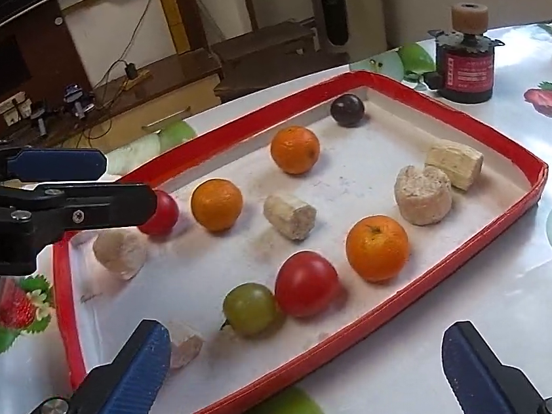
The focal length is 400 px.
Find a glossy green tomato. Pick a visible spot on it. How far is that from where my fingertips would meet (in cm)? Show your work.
Where the fingertips would meet: pixel (307, 327), depth ~ 12.9 cm
Glossy green tomato: pixel (250, 307), depth ~ 19.6 cm
Forward = object depth - fingertip depth = 19.6 - 12.9 = 6.7 cm
Right of the fingertips ~ -2.8 cm
Down from the fingertips ~ 0.9 cm
Distance = sqrt(forward**2 + right**2 + down**2) = sqrt(6.7**2 + (-2.8)**2 + 0.9**2) = 7.3 cm
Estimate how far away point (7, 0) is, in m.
1.286
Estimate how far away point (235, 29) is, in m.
1.990
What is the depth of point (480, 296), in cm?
20.1
